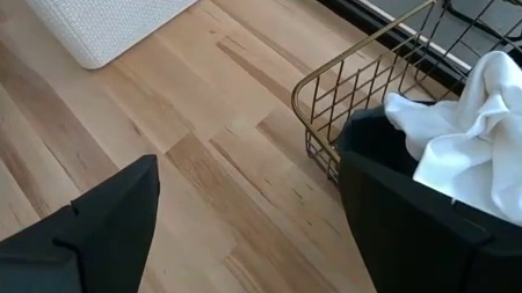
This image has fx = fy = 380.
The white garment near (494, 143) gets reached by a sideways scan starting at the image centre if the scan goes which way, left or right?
right

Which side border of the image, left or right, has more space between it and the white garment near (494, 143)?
left

